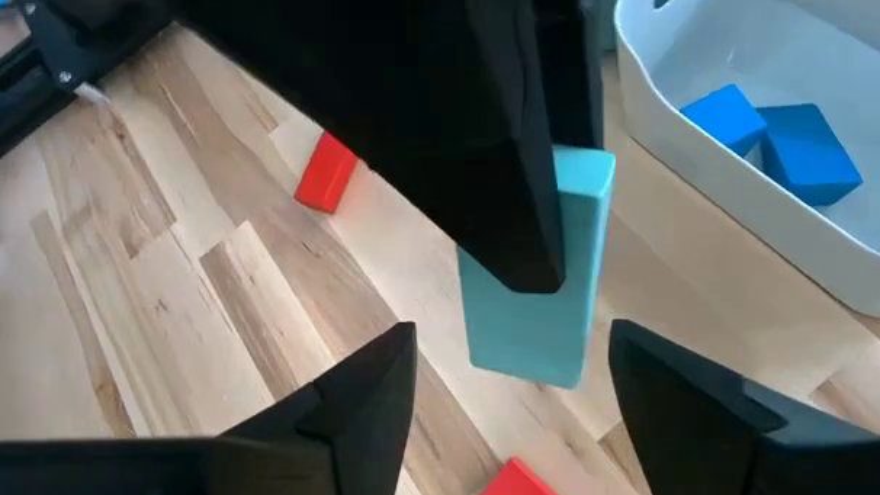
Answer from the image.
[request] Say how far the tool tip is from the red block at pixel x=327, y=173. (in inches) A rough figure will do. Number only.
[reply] 9
